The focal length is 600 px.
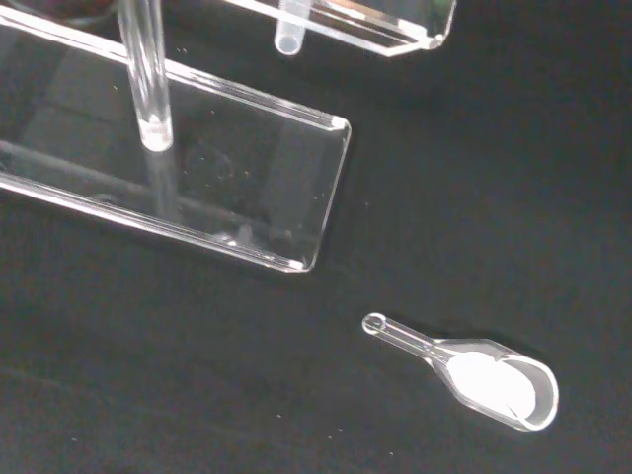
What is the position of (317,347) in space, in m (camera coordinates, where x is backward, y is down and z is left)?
(-0.309, 0.056, 0.001)

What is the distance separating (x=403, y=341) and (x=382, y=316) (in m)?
0.017

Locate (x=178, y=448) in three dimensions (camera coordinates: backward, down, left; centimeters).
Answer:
(-28.1, 9.8, 6.5)

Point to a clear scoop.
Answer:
(484, 379)

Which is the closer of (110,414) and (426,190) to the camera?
(110,414)

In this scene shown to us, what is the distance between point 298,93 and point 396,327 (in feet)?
0.482

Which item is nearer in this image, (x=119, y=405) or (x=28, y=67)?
(x=119, y=405)

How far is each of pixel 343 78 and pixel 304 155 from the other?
5.8 cm

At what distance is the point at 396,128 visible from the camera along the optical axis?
0.359 meters

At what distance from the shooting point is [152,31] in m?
0.234

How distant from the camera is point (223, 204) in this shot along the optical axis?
12.72 inches

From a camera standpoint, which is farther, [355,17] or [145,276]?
[145,276]

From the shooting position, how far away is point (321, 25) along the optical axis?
15.7 cm

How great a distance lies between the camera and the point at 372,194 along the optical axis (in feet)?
1.124

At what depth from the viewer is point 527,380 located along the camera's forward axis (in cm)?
31.7

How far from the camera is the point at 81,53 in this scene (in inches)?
13.21

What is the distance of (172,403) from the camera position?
0.942 ft

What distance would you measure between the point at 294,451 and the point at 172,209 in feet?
0.449
